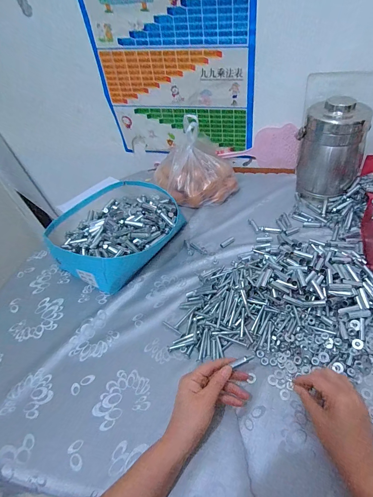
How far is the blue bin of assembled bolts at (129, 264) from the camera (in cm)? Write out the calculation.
Edge pixels: (70, 274), (158, 186)
Real size ≈ 30.5 cm
Size in pixels = sqrt((158 - 70)^2 + (274 - 186)^2) = 124 px
Focal length ≈ 270 px
Distance = focal length * real size / size in pixels = 270 * 30.5 / 124 = 66.4 cm
